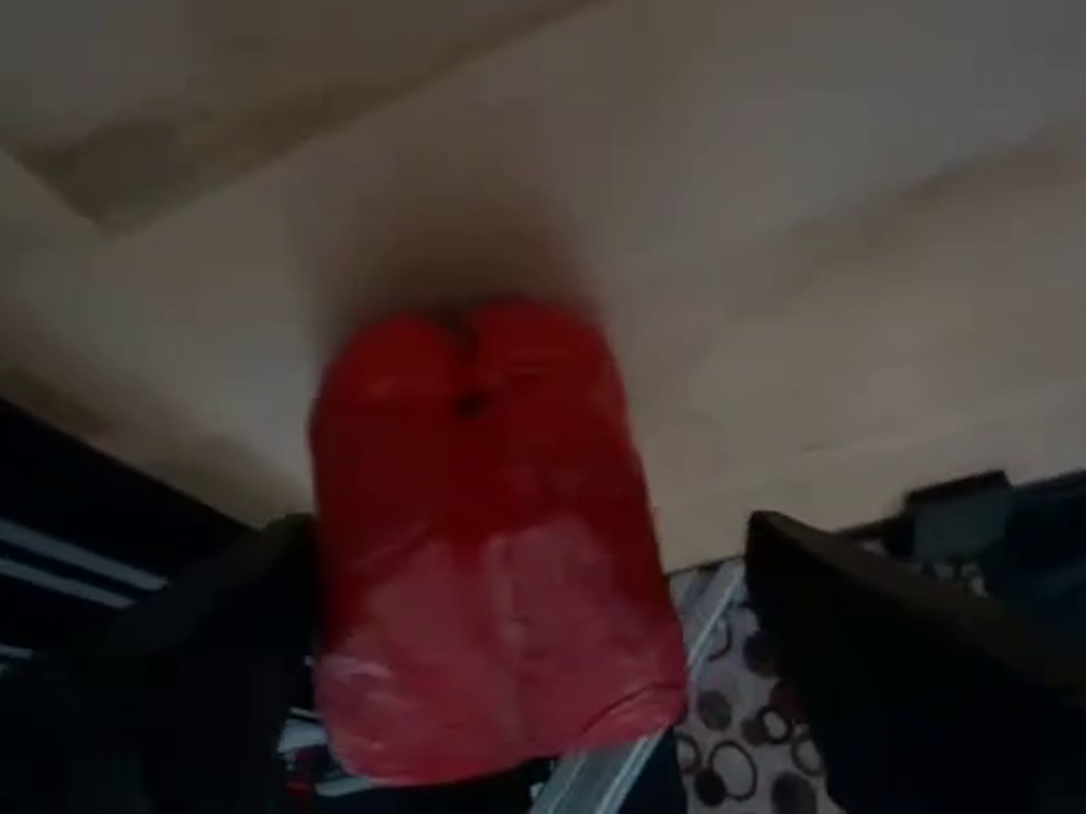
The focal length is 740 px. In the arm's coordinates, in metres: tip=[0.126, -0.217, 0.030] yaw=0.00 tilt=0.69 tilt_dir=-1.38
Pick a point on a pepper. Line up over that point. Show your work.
Pepper: at (489, 532)
Spot straight below the gripper: (539, 541)
Error right in the image ≈ -0.008 m
Error up in the image ≈ 0.016 m
Image right, in the arm's axes = (cos(yaw), sin(yaw)) = (cos(0.00), sin(0.00)) = (1.000, 0.000)
Image up, in the arm's axes = (-sin(yaw), cos(yaw)) = (0.000, 1.000)
Move = error right * image right + error up * image up = -0.008 * (1.000, 0.000) + 0.016 * (0.000, 1.000) = (-0.008, 0.016) m
Target = tip + move = (0.126, -0.217) + (-0.008, 0.016) = (0.118, -0.201) m
Distance to move = sqrt((-0.008)^2 + 0.016^2) = 0.018 m
Lined up to begin with (within 0.02 m)? 0.018 < 0.02, so yes
